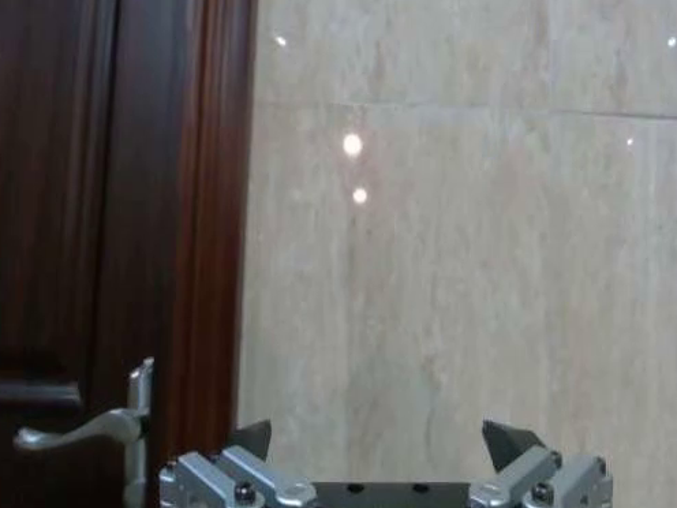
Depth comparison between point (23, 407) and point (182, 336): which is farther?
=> point (23, 407)
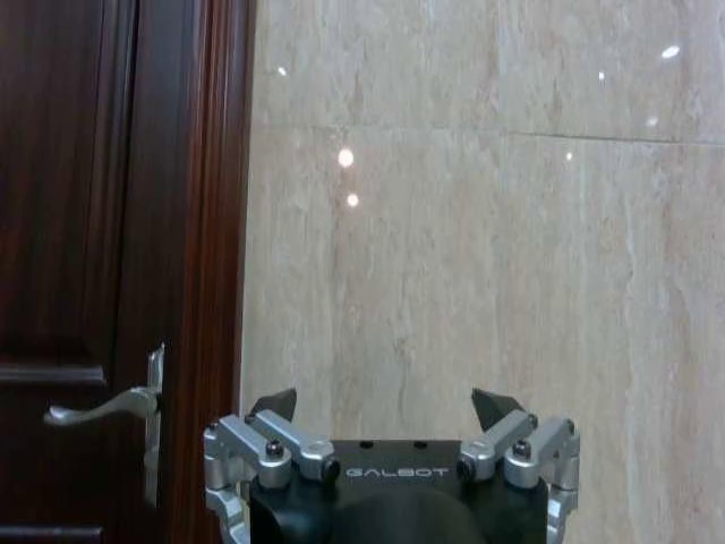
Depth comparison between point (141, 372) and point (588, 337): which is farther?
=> point (141, 372)
